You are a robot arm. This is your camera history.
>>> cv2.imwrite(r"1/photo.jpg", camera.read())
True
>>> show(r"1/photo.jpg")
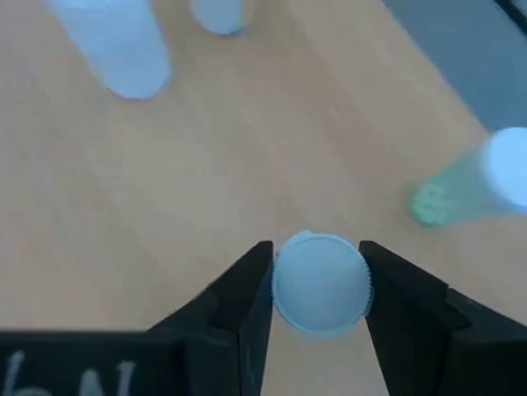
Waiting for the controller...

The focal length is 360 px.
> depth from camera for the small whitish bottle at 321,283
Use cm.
8.9 cm.
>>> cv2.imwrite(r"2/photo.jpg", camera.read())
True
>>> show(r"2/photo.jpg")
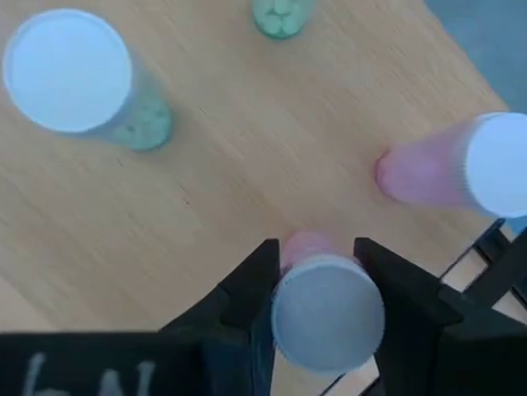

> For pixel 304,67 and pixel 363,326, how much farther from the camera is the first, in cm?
6.6 cm.
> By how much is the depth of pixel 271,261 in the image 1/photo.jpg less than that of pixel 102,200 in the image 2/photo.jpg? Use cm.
4.7 cm.
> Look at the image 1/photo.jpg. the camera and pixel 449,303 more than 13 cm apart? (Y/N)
N.
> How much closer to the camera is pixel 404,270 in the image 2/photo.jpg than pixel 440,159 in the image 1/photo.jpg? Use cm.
8.8 cm.
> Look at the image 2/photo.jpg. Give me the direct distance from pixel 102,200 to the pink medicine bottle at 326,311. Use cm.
10.0 cm.
